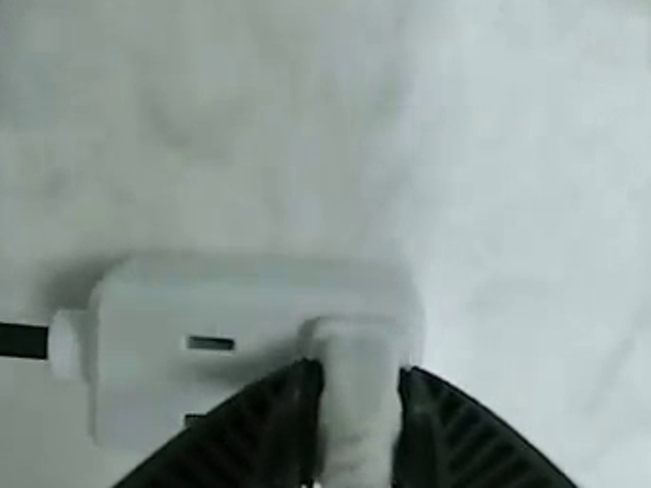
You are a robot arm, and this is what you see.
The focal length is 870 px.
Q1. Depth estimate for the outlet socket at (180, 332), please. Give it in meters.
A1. It's 0.134 meters away.

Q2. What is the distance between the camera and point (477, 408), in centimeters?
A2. 11.9 centimeters or so.

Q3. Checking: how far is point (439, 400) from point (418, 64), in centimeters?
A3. It's about 4.7 centimeters.

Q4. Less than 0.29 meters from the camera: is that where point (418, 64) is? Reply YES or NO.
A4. YES

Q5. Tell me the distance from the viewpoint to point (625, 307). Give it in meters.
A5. About 0.130 meters from the camera.

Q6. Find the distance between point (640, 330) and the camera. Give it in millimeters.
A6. Looks like 131 millimeters.

